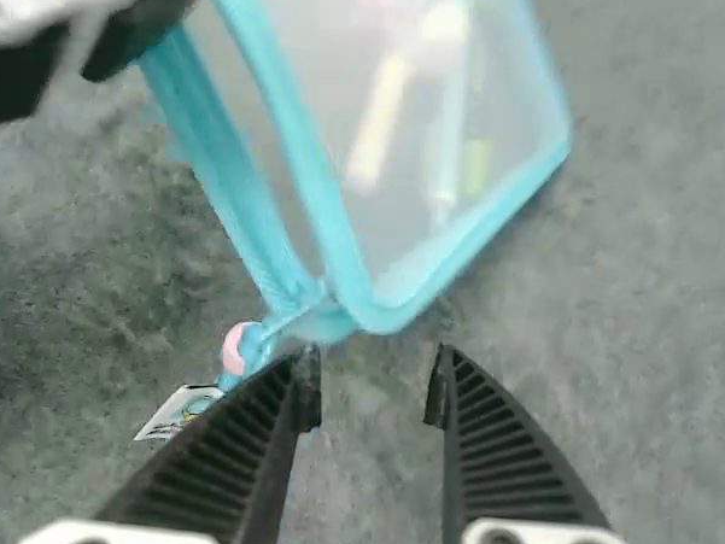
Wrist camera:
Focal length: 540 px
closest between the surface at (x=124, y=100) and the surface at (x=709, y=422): surface at (x=124, y=100)
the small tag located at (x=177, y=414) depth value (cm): 21.6
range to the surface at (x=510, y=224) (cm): 28.3
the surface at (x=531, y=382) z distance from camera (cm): 27.7
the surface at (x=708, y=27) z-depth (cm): 34.9
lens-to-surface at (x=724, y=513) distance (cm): 30.4
